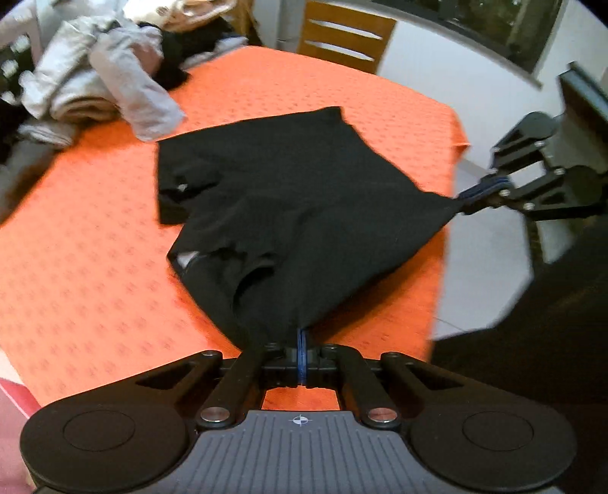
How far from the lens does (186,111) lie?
1.202 ft

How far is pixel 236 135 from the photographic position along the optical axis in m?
0.324

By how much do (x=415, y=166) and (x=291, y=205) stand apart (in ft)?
0.669

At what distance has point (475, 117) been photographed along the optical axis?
1393mm

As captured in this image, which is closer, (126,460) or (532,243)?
(126,460)

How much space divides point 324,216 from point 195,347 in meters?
0.153

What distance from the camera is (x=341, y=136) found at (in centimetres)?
35.2

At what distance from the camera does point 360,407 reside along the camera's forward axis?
0.065m

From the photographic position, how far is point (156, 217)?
24.8 cm

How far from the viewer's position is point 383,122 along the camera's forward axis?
1.364 feet

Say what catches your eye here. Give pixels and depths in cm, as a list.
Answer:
- wooden chair (345, 34): 92.1 cm
- orange bedspread (95, 243): 22.2 cm
- black T-shirt (288, 198): 27.0 cm

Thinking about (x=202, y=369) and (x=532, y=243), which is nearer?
(x=202, y=369)

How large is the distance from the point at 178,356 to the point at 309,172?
8.96 inches

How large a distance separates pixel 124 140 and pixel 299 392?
0.387 metres

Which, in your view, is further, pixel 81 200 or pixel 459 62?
pixel 459 62

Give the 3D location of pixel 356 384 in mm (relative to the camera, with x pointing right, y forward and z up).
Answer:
(16, 76, -36)

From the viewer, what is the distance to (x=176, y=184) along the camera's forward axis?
0.853 ft

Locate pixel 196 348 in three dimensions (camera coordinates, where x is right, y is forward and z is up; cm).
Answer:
(-7.6, 18.7, -6.3)
